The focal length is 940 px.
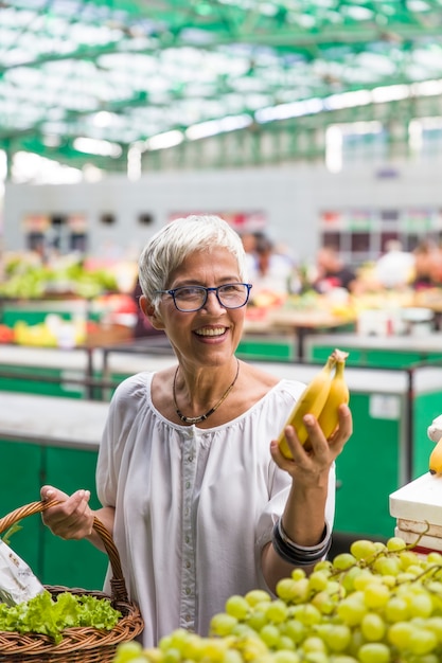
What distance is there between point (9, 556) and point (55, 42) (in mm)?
20283

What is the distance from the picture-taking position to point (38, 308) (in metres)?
10.6

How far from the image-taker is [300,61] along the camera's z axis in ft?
78.7

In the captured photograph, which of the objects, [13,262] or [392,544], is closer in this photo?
[392,544]

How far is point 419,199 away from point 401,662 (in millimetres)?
20316

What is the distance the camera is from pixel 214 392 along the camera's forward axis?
1.89 meters

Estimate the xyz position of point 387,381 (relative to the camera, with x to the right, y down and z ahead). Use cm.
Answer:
(94, 29, 534)

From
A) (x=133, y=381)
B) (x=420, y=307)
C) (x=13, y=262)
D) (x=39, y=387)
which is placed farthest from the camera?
(x=13, y=262)

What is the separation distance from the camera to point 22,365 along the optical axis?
6.30m

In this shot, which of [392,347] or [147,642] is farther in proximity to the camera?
[392,347]

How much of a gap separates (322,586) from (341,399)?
0.30m

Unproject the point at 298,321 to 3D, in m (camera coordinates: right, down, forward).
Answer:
(0.63, -0.08, 7.63)

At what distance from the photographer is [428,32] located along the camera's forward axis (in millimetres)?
18484

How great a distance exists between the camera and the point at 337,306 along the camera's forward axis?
8406 mm

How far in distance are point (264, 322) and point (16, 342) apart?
79.6 inches

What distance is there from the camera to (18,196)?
90.0 feet

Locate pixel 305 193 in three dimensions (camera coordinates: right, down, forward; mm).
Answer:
(1952, -3185, 21719)

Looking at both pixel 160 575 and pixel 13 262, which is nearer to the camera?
pixel 160 575

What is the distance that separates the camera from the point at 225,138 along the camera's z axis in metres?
39.1

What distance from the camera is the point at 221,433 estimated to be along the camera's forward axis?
72.5 inches

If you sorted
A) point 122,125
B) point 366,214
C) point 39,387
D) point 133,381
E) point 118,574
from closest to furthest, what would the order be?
point 118,574 → point 133,381 → point 39,387 → point 366,214 → point 122,125

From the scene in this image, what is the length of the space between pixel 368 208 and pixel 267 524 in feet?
65.7

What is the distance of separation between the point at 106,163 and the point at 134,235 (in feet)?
59.7
